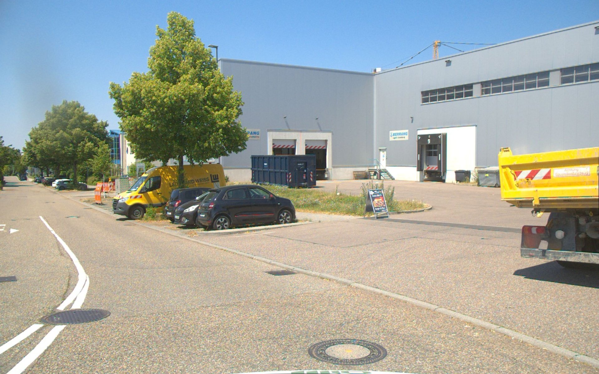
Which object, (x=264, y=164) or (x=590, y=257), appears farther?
(x=264, y=164)

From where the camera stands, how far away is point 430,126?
49.3 meters

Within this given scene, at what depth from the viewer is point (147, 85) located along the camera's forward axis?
70.5 ft

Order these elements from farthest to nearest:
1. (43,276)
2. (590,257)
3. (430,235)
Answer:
(430,235), (43,276), (590,257)

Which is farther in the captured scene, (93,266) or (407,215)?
(407,215)

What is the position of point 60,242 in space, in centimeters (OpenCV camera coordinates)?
(-744, 170, 1539)

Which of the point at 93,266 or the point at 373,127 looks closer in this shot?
the point at 93,266

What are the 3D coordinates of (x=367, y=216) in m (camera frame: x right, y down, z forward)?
(2.46, 1.21, 19.71)

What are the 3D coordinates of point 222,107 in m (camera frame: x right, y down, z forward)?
(-4.11, -3.68, 25.31)

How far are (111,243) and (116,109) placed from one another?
1048 cm

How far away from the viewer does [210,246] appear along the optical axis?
1407 cm

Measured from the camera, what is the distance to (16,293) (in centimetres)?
758

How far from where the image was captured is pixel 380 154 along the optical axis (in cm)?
5636

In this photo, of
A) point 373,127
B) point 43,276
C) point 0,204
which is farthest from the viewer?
point 373,127

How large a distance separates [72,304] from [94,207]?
3176cm

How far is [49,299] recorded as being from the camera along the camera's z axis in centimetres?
722

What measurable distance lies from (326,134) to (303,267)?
44570mm

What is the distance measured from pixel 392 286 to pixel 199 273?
3845mm

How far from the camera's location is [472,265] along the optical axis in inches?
356

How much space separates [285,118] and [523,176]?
44.8 meters

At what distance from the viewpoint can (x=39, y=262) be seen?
10903 millimetres

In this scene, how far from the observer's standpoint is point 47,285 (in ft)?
27.2

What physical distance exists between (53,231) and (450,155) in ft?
120
